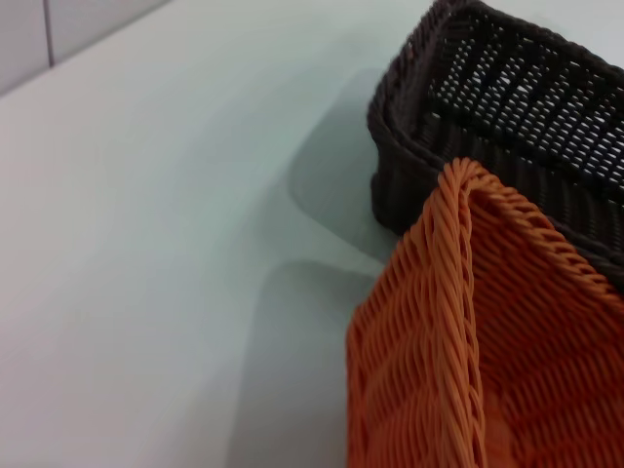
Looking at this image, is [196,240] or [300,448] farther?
[196,240]

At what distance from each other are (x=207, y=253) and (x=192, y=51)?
203 millimetres

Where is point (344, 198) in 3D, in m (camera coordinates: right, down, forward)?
(0.029, -0.028, 0.440)

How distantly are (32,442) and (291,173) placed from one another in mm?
243

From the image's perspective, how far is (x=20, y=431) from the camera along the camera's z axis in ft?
0.967

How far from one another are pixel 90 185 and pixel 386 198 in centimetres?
19.6

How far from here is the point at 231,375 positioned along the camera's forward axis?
1.106ft

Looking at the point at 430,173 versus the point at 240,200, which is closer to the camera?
the point at 430,173

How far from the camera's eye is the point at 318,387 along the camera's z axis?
34.5 cm

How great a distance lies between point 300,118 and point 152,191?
5.64 inches

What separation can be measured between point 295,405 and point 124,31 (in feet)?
1.102

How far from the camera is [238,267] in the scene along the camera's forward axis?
0.382m

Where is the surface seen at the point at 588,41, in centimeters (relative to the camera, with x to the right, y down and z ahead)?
(31.9, -22.1, 67.7)

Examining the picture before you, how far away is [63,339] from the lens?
32.7 cm

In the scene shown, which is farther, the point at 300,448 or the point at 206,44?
the point at 206,44

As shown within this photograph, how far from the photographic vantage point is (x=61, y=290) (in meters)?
0.344

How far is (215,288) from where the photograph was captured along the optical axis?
14.52 inches

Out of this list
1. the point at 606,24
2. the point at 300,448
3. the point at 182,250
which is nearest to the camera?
the point at 300,448

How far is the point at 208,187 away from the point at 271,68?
0.150 metres

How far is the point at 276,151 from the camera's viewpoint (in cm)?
45.2

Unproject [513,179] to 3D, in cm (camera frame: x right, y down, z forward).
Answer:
(17.2, -4.7, 49.6)

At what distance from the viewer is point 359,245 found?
16.40 inches

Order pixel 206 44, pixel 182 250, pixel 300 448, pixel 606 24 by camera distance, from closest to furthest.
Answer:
pixel 300 448 → pixel 182 250 → pixel 206 44 → pixel 606 24
